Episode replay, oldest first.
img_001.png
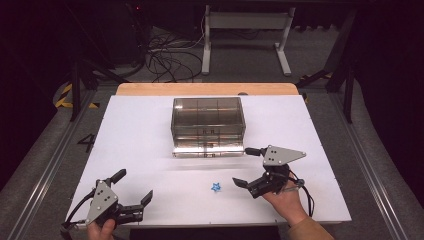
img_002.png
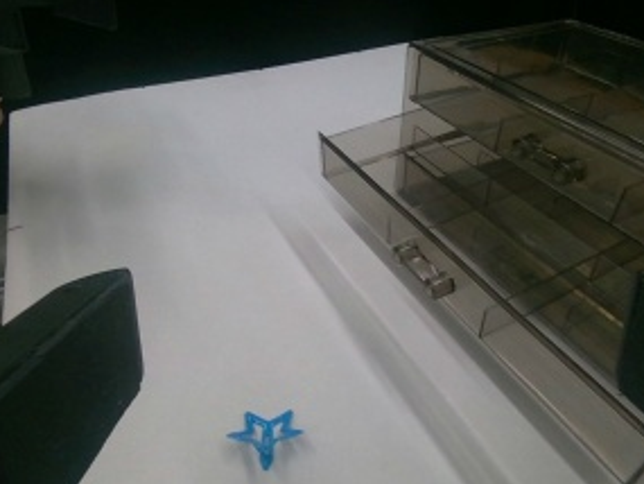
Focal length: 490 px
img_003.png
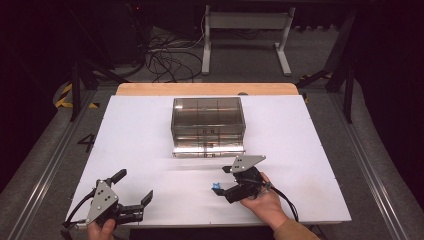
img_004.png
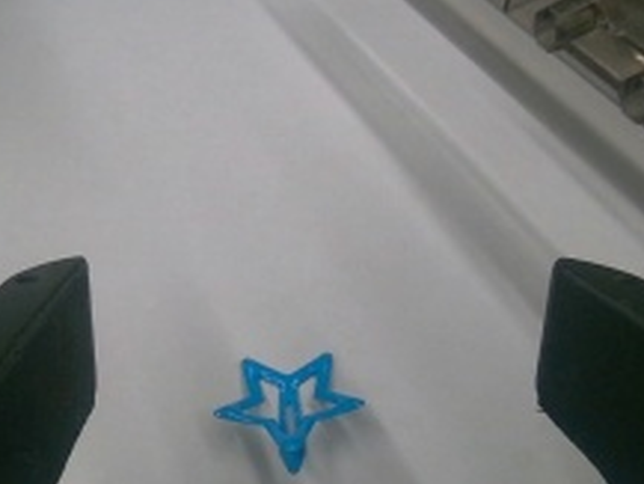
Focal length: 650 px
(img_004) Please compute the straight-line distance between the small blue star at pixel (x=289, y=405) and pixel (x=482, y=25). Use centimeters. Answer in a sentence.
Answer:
As the crow flies, the small blue star at pixel (x=289, y=405) to pixel (x=482, y=25) is 14.6 cm.
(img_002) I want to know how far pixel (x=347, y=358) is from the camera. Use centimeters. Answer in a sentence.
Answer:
Relative to the camera, pixel (x=347, y=358) sits at a depth of 24.2 cm.
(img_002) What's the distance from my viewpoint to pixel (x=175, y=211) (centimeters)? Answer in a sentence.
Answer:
The camera sees pixel (x=175, y=211) at a depth of 34.1 cm.
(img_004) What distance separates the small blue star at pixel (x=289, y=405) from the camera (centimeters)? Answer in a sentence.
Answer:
The distance between the lens and the small blue star at pixel (x=289, y=405) is 14.3 cm.
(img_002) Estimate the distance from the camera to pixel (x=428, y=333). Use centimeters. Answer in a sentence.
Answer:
The distance between the camera and pixel (x=428, y=333) comes out to 25.4 cm.
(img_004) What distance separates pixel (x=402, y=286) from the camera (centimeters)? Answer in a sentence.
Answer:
Pixel (x=402, y=286) sits 16.4 cm from the camera.
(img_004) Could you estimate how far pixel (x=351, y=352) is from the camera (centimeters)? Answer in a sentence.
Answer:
From the look of it, pixel (x=351, y=352) is 15.4 cm from the camera.
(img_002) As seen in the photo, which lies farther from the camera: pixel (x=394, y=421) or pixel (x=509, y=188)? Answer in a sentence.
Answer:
Seen from the camera, of pixel (x=394, y=421) and pixel (x=509, y=188) the further one is pixel (x=509, y=188).
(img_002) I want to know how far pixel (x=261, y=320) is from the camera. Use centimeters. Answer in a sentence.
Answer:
The photo places pixel (x=261, y=320) at a depth of 26.3 cm.
